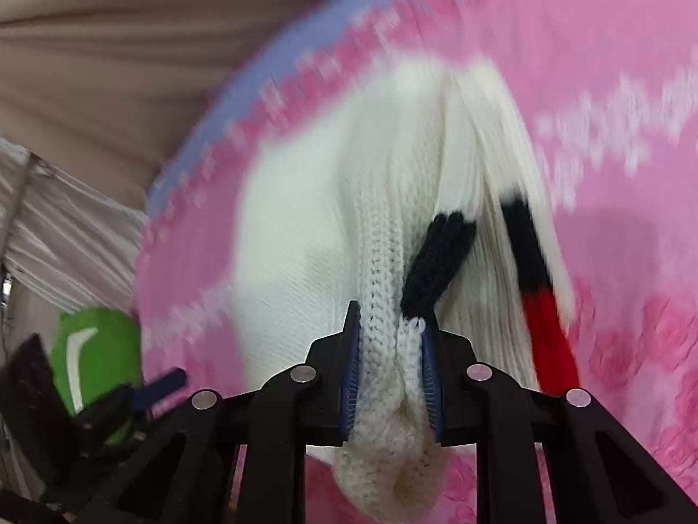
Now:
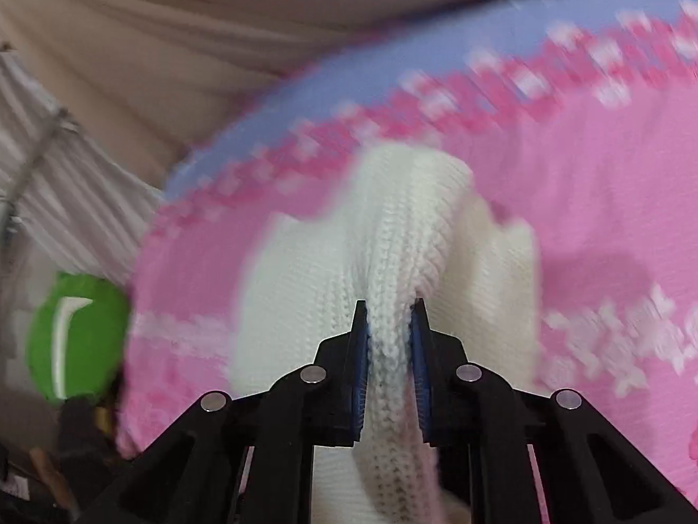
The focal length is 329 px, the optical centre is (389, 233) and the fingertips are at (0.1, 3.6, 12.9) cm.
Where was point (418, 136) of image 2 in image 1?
[377, 52]
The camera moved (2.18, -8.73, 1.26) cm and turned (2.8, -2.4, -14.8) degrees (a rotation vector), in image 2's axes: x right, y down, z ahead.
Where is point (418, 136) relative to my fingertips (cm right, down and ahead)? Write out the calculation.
In image 1: (377, 52)
Lens distortion: too large to triangulate
Depth ≈ 34.1 cm
Right of the camera ≈ 3.2 cm
Down from the camera ≈ -10.4 cm
From the fingertips = (right, down, depth) - fingertips = (3.2, -10.4, 34.1) - (0.1, 3.6, 12.9) = (3.1, -14.0, 21.2) cm
Would closing now pinch that exact spot? no
